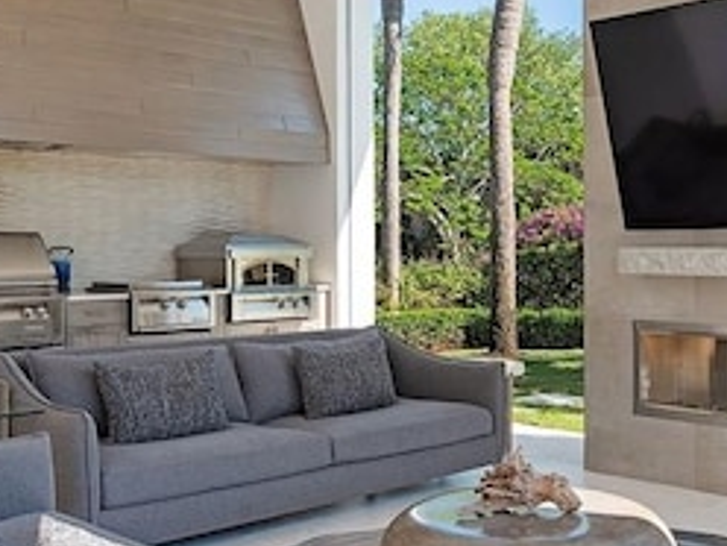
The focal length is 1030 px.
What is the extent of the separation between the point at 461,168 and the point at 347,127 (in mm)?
4364

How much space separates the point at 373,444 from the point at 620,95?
2071mm

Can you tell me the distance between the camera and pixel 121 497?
392 centimetres

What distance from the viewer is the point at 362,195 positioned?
739cm

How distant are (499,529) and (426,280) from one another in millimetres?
7926

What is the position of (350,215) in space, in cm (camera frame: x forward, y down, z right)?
(733, -41, -7)

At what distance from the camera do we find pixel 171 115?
6688 mm

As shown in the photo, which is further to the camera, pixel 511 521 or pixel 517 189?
pixel 517 189

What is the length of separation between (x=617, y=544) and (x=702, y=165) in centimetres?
234

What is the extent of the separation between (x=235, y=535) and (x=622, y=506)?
5.57 feet

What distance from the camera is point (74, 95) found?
6.27 metres

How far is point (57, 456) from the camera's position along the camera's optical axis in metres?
3.92

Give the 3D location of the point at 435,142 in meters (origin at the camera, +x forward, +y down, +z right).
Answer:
(11.72, -1.49, 0.84)

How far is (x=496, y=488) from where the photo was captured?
10.6 ft

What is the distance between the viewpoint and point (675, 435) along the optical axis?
4.90 m

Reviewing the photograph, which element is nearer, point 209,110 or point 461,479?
point 461,479

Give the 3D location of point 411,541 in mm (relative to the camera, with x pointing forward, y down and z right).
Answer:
(3052, 786, 150)

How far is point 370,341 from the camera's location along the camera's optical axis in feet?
17.2

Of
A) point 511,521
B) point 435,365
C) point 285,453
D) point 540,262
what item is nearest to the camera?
point 511,521

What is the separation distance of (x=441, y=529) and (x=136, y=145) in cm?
407

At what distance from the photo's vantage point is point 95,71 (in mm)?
6379

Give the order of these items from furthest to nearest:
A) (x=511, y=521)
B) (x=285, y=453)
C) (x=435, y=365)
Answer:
(x=435, y=365) > (x=285, y=453) > (x=511, y=521)

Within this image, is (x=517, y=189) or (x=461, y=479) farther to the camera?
(x=517, y=189)
